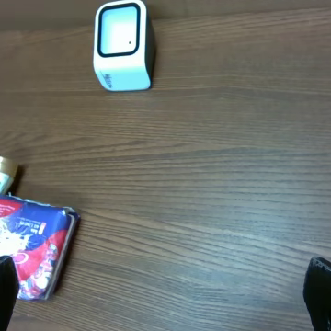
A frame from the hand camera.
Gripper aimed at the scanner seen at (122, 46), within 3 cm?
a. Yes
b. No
b
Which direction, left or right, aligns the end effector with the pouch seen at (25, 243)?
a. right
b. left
b
